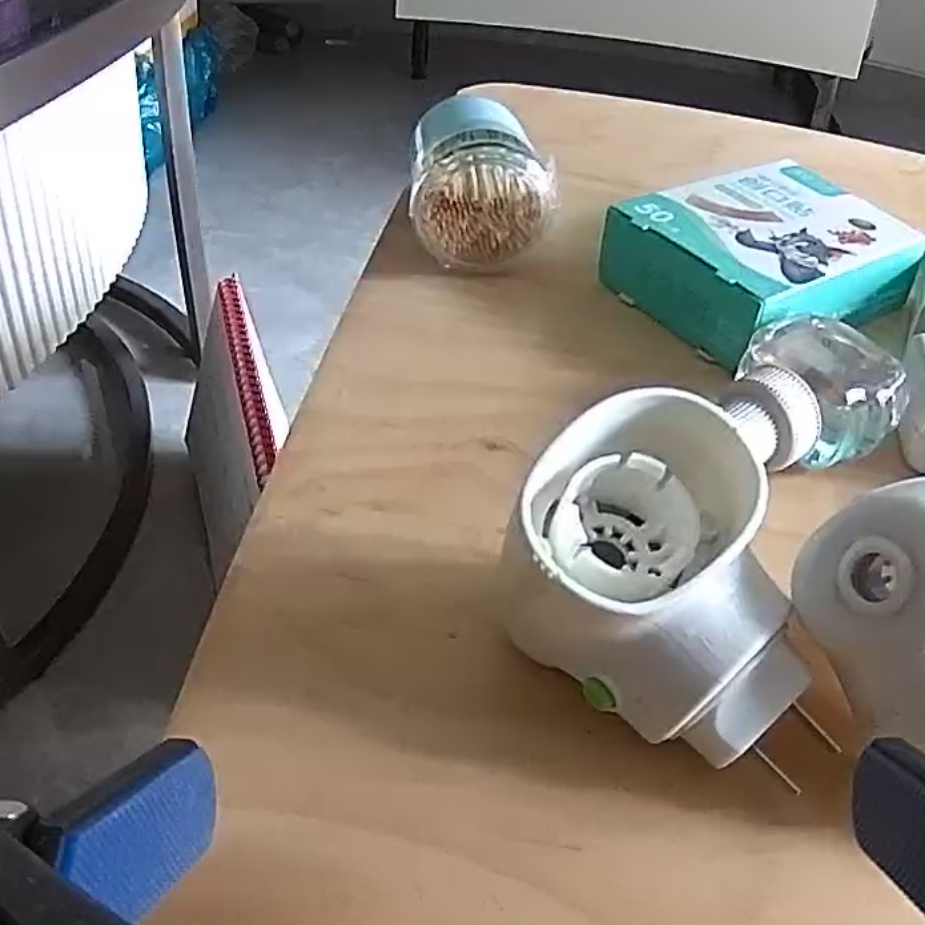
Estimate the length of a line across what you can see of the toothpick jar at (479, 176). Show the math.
Physical span ~ 5.0 cm
Endpoints: (413, 228), (530, 138)
Span in pixels = sqrt((530 - 413)**2 + (228 - 138)**2) = 148 px
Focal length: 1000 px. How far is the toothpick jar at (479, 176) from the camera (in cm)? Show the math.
Distance = focal length * physical span / span in pixels = 1000 * 5.0 / 148 = 33.8 cm
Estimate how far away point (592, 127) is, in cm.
44.3
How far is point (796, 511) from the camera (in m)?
0.266
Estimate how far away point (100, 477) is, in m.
0.765
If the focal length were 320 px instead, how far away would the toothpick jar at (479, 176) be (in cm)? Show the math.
Distance = focal length * physical span / span in pixels = 320 * 5.0 / 148 = 10.8 cm
